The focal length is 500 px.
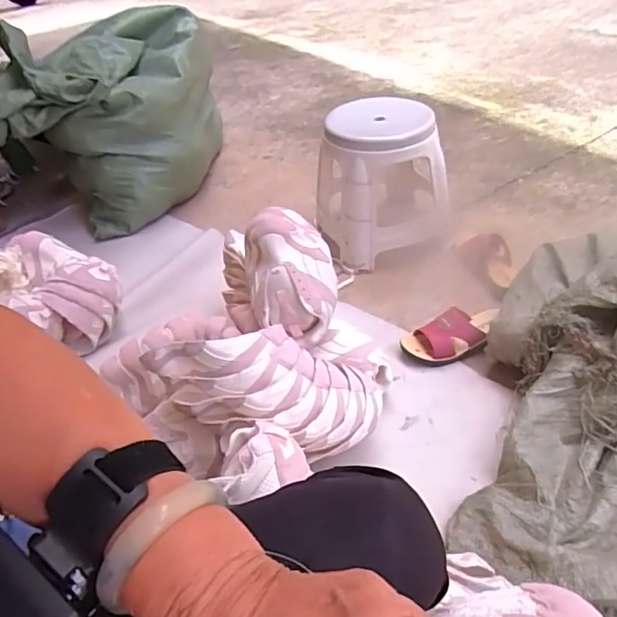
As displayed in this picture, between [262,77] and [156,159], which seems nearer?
[156,159]

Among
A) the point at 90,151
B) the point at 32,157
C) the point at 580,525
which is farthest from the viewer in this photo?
the point at 32,157

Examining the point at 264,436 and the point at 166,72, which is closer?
the point at 264,436

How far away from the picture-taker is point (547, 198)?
134.4cm

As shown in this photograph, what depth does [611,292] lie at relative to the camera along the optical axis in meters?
0.729

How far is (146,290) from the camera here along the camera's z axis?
3.953ft

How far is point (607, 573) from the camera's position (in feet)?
1.932

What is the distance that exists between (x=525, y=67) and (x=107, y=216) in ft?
6.018

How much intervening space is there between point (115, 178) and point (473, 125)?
115.1 cm

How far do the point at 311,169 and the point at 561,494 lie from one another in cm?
118.6

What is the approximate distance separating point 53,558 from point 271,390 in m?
0.465

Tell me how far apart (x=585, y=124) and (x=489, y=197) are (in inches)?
23.69

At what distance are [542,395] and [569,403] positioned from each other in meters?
0.039

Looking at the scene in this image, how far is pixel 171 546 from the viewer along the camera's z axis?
21.7 centimetres

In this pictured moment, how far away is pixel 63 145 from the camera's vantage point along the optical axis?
1.273 m

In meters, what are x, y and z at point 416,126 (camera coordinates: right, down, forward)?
(0.226, -0.381, 1.045)

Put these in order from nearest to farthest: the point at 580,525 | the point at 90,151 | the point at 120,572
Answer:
the point at 120,572 → the point at 580,525 → the point at 90,151

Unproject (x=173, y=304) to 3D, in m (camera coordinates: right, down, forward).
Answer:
(-0.300, -0.009, 1.145)

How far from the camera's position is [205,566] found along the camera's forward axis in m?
0.214

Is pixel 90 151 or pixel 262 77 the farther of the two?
pixel 262 77

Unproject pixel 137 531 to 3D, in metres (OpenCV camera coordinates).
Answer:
(-0.072, 0.095, 0.219)

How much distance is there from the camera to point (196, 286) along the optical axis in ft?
3.840

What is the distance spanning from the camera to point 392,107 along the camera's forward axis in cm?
111.0
